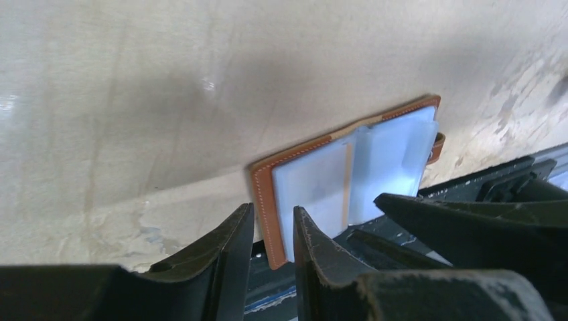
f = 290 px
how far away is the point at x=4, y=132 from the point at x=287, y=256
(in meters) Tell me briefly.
The distance of the point at x=287, y=256 from the point at x=4, y=132 is about 0.177 meters.
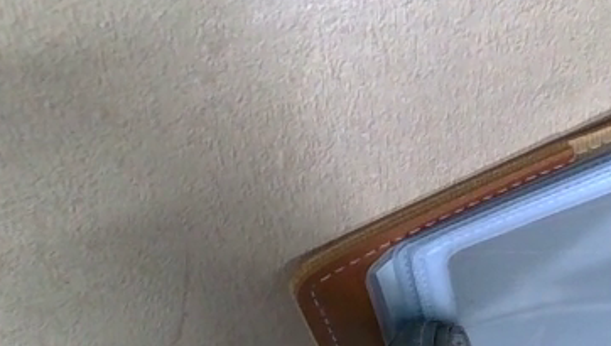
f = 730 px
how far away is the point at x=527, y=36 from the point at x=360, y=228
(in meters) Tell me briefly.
The distance of the point at x=360, y=228 from the point at x=527, y=36 is about 0.043 meters.
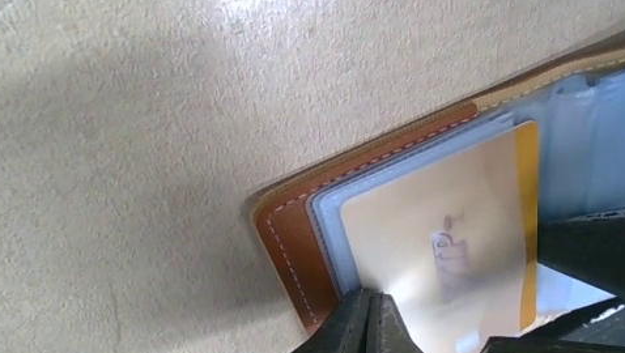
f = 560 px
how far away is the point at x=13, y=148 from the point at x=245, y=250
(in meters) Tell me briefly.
The distance of the point at x=245, y=250 from the point at x=13, y=148 is about 0.050 meters.
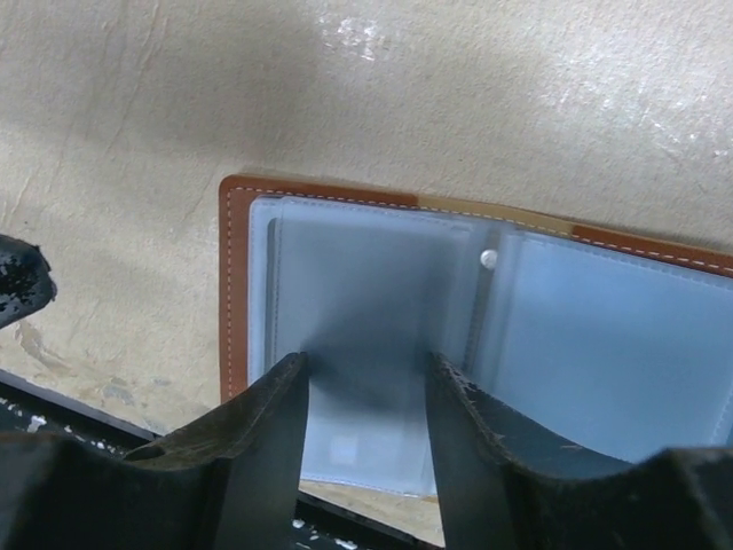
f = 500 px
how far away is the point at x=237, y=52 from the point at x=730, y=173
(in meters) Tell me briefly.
The distance of the point at x=730, y=173 from the point at x=237, y=52 is about 0.134 meters.
